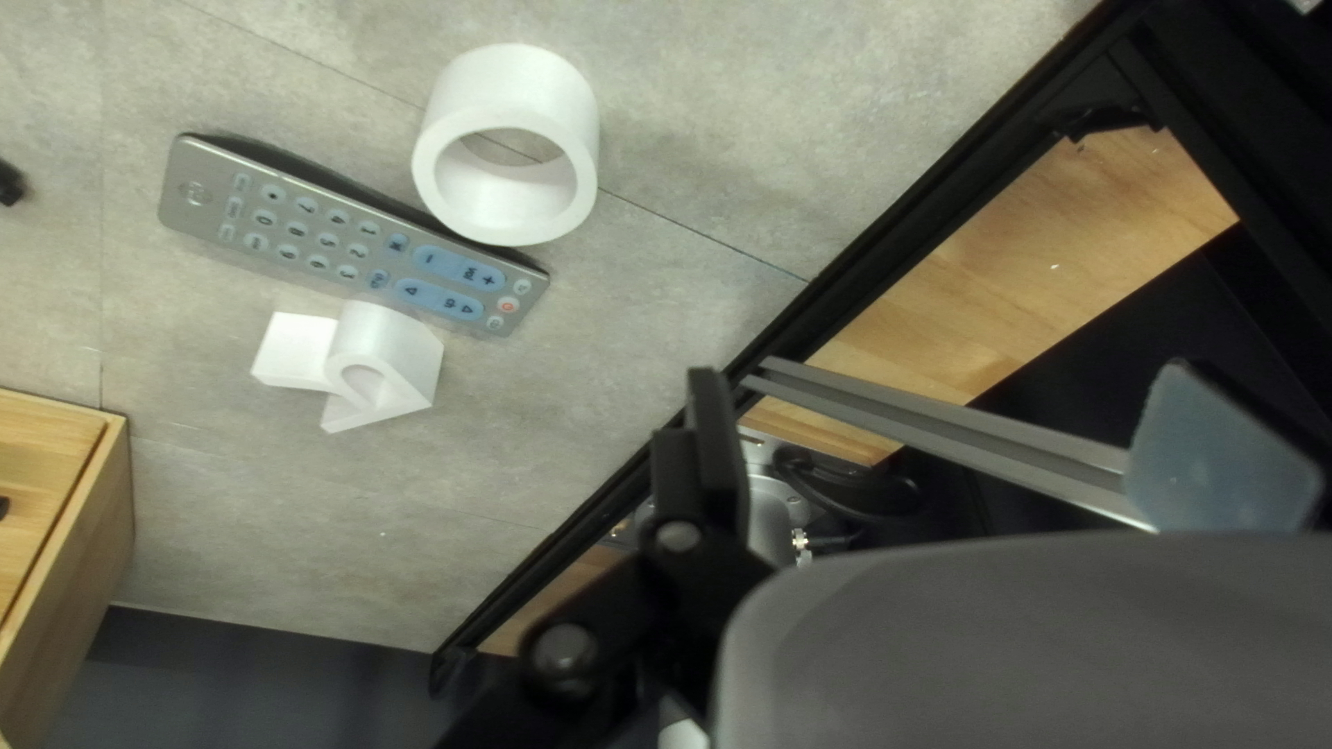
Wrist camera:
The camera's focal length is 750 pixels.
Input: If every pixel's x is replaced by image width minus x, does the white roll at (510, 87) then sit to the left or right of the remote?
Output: left
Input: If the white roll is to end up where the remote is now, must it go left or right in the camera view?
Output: left
